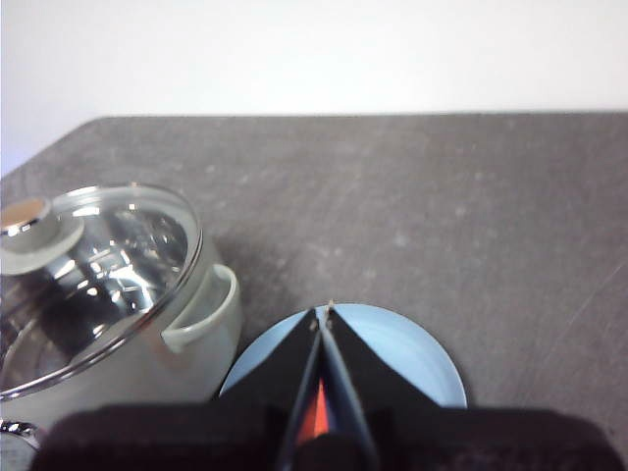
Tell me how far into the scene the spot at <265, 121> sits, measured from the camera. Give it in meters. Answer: approximately 0.851m
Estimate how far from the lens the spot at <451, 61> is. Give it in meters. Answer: approximately 0.709m
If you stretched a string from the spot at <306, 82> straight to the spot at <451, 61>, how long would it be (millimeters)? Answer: approximately 257mm
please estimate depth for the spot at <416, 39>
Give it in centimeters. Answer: approximately 70.4cm
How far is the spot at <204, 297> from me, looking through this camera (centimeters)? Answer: approximately 34.7cm
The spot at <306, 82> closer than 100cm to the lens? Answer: yep
